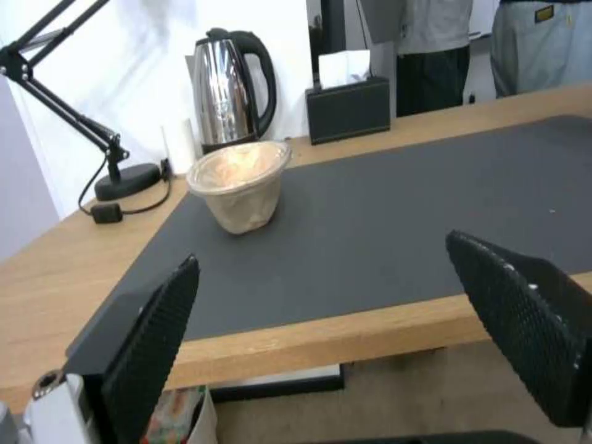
### Could you figure out which of the spot at pixel (520, 29) and the spot at pixel (546, 126) is farther away?
spot at pixel (520, 29)

### Give me the range from the camera to the spot at pixel (219, 359). I need it in cm. Just the number.
22.6

### What's the range from the camera to the spot at pixel (537, 67)? I need it in cm. Just the number.
104.2

### Estimate how far from the lens the spot at pixel (466, 363) is. I need it in cm. Just the number.
120.4

### what is distance of the spot at pixel (470, 265) to the camera
I need it in cm. Just the number.
10.6

